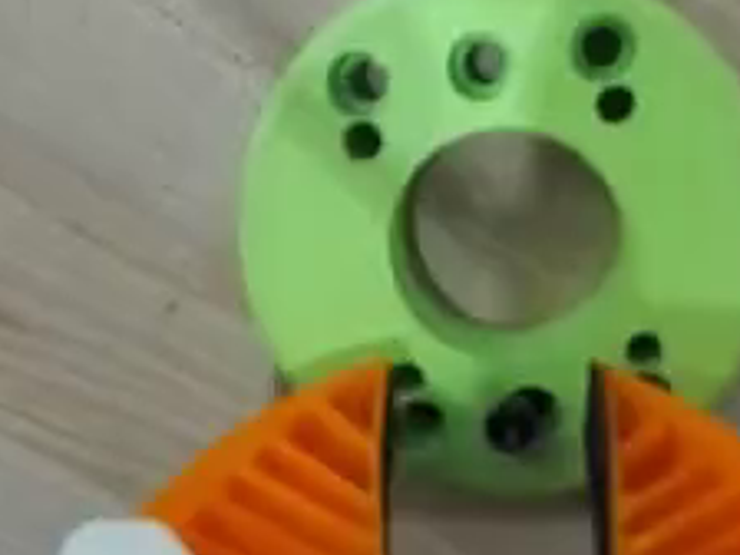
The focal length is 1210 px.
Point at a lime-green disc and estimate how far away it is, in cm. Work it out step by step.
Pixel: (497, 44)
Edges: (278, 364), (736, 76)
Size in pixels = √((736 - 278)² + (364 - 76)²) = 541 px
Real size ≈ 9.0 cm
Distance = focal length × real size / size in pixels = 1210 × 9.0 / 541 = 20.1 cm
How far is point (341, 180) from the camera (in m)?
0.200
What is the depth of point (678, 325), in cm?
20.2
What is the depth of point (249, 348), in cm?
22.8
